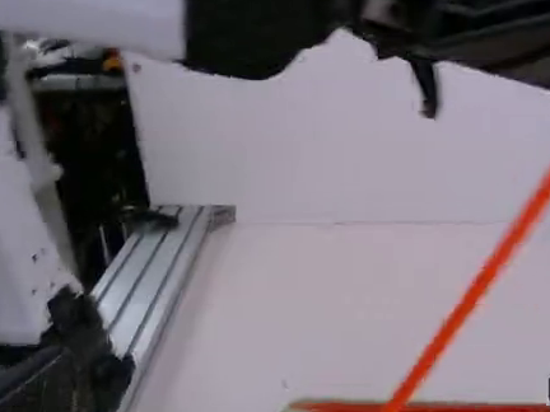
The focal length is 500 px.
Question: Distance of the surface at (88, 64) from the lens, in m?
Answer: 1.703 m from the camera.

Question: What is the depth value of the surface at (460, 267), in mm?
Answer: 776 mm from the camera.

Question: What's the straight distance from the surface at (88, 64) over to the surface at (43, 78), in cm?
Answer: Best guess: 16.9 cm.

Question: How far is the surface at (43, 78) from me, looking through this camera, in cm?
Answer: The surface at (43, 78) sits about 173.8 cm away.

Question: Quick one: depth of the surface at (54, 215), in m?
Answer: Roughly 1.223 m.

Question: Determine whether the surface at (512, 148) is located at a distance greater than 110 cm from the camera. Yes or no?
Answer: No.

